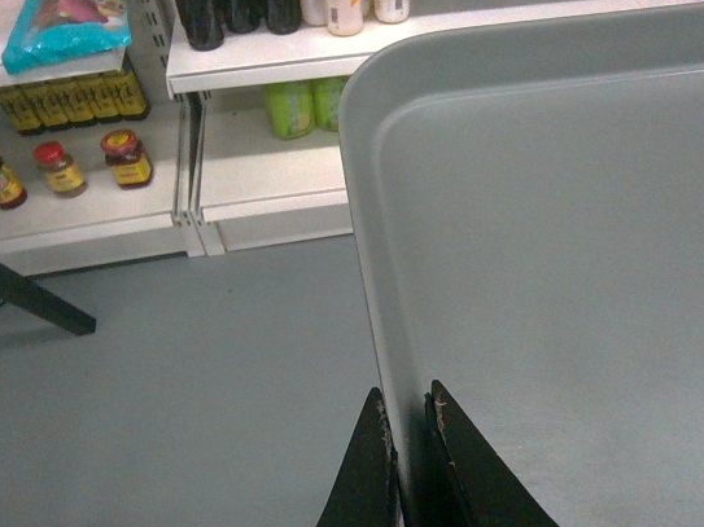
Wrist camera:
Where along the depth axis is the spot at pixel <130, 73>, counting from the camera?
That's 125.3 centimeters.
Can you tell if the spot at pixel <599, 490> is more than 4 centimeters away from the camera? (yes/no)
Yes
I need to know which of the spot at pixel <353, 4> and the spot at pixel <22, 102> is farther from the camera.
My answer is the spot at pixel <22, 102>.
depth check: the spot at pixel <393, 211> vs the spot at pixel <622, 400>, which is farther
My answer is the spot at pixel <393, 211>.
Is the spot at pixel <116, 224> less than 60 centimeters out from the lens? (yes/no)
No
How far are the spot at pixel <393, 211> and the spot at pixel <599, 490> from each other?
I get 7.8 centimeters.
